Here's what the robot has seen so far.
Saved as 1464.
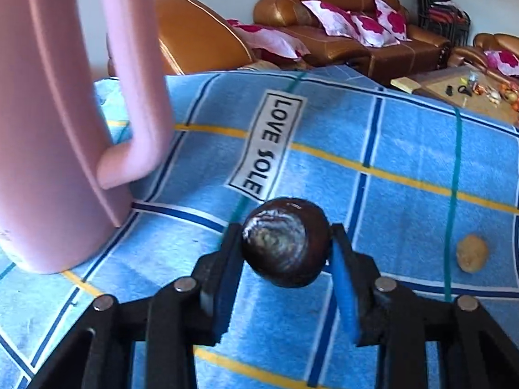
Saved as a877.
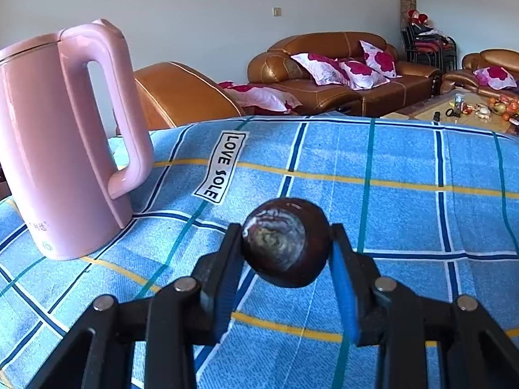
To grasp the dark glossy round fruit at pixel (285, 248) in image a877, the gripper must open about 3.7 centimeters.
